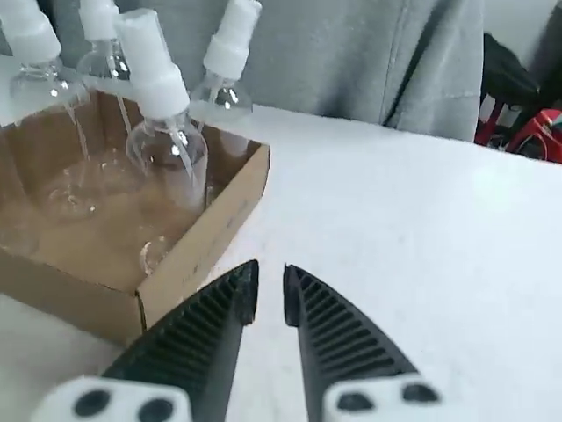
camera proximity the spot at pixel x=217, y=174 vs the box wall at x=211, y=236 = the box wall at x=211, y=236
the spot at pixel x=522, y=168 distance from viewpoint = 0.421 m
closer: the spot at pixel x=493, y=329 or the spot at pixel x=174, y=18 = the spot at pixel x=493, y=329
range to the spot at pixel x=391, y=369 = 0.086 m
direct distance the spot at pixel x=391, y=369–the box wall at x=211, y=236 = 0.163 m
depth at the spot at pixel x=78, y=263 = 0.235 m
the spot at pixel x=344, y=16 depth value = 0.371 m
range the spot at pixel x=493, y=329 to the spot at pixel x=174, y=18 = 0.384 m
